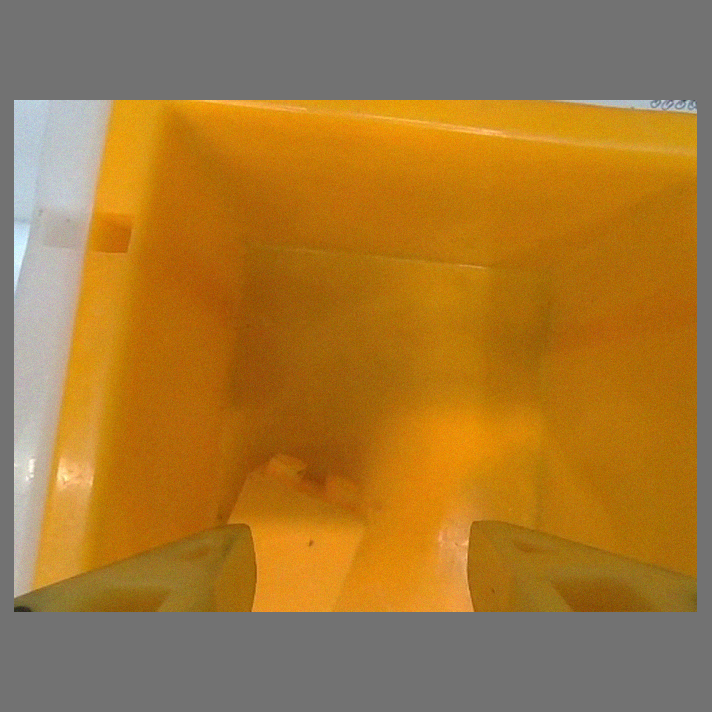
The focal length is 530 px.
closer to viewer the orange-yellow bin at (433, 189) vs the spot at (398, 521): the orange-yellow bin at (433, 189)
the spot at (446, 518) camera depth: 16.0 centimeters
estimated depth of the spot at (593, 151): 10.1 centimeters
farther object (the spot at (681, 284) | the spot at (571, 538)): the spot at (571, 538)
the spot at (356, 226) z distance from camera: 14.7 centimeters
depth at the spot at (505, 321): 16.6 centimeters
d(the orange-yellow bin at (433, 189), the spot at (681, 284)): 5.6 centimeters
